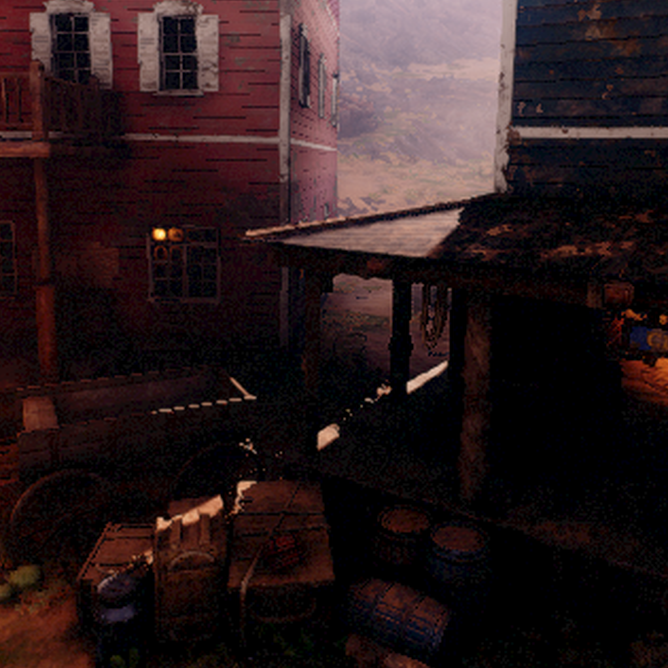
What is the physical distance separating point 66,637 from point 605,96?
8.04m

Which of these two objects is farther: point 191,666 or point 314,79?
point 314,79

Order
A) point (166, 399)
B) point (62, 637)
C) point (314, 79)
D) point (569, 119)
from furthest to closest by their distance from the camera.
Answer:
1. point (314, 79)
2. point (166, 399)
3. point (569, 119)
4. point (62, 637)

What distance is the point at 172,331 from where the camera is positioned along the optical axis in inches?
542

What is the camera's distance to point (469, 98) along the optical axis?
161 feet

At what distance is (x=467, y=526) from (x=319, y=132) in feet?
43.6

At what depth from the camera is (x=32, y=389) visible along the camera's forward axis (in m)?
9.29

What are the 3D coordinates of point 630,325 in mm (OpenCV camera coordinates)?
(2654, -91, 5898)

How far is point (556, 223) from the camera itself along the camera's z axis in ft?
23.0

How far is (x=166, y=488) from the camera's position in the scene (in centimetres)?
1010

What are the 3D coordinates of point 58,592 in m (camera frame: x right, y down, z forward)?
(-2.91, 2.72, 7.77)

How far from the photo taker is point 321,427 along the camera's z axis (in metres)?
12.2

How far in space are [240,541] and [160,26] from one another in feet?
31.5

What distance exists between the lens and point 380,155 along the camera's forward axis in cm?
4142

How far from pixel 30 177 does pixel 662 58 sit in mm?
11290

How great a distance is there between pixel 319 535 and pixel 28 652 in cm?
291

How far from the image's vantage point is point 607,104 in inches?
291

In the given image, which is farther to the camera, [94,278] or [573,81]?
[94,278]

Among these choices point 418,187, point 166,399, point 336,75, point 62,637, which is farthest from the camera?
point 418,187

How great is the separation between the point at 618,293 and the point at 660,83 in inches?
122

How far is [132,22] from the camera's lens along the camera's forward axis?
40.4 feet

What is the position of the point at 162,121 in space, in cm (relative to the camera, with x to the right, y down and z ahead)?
(-322, -406, 1274)

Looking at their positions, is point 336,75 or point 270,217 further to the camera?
point 336,75
